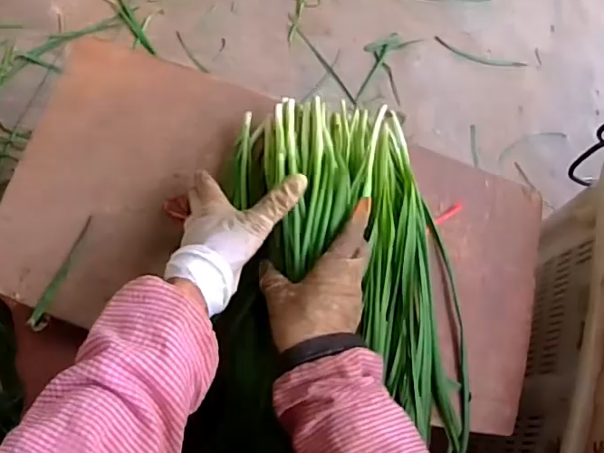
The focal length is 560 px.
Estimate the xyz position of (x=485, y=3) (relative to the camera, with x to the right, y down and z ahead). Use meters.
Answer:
(0.435, -0.495, 1.155)

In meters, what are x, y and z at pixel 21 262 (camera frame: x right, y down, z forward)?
(-0.267, 0.041, 0.486)

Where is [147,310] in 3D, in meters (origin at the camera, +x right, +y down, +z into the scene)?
(-0.102, 0.058, 0.361)

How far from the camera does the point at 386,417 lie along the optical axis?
1.314 feet

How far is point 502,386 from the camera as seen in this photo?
0.570 metres

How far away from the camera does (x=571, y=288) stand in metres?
0.680

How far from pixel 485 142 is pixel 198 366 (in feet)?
2.747

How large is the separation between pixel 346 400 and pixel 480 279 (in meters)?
0.283

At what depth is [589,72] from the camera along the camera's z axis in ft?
3.884

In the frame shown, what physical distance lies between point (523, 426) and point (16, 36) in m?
1.010

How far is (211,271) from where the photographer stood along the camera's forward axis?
395 mm

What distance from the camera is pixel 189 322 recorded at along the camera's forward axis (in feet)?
1.186

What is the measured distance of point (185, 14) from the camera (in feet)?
3.120

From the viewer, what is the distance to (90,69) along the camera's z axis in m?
0.547

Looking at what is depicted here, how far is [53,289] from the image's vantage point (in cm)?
48.7
